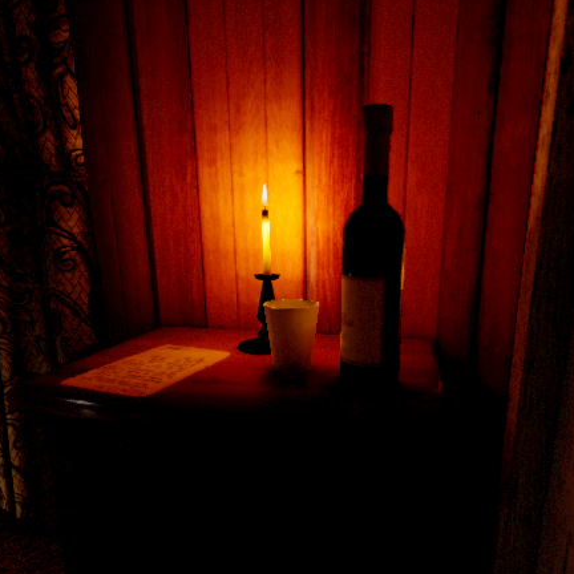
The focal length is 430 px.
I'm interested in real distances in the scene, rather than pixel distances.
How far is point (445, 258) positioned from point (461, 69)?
1.43 ft

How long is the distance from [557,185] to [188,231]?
957mm

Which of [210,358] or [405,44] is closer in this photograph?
[210,358]

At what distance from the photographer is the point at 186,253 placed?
1.27 metres

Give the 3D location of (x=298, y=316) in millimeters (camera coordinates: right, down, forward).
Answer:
(25, 61, 819)

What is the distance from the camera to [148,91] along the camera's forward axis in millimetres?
1236

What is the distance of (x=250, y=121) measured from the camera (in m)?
1.17

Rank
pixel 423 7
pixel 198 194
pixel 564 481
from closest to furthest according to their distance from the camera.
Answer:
pixel 564 481 → pixel 423 7 → pixel 198 194

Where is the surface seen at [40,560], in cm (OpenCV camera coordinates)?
(-84, 94, 146)

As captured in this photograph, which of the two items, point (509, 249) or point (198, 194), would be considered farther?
point (198, 194)

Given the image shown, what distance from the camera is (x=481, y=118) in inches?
40.0

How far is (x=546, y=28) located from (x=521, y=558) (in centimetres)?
109

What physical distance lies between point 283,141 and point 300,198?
0.48 feet

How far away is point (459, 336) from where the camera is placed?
1087mm

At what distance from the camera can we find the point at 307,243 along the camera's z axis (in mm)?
1169

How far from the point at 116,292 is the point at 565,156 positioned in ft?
3.96

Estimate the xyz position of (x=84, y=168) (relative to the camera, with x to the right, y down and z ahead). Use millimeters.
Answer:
(-513, -297, 1204)

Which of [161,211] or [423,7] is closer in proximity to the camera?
[423,7]

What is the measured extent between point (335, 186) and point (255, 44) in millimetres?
393

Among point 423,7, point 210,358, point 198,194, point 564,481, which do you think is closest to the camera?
point 564,481

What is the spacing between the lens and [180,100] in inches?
47.8

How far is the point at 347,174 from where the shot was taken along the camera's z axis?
1.12 m

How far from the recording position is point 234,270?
4.06 feet
